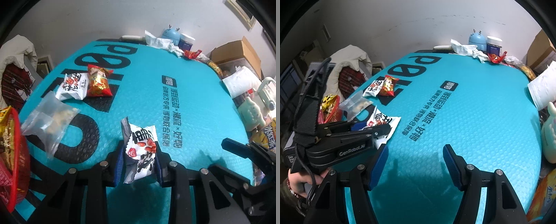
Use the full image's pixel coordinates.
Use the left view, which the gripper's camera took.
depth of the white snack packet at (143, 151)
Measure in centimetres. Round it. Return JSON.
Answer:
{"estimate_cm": 10}
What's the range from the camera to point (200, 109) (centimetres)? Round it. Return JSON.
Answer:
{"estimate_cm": 20}
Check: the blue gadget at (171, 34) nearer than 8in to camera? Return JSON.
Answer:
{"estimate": false}
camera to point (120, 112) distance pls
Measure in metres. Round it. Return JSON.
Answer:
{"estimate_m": 0.17}
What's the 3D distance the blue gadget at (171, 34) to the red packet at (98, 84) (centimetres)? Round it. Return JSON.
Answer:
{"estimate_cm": 40}
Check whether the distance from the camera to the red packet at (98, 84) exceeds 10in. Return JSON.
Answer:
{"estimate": false}
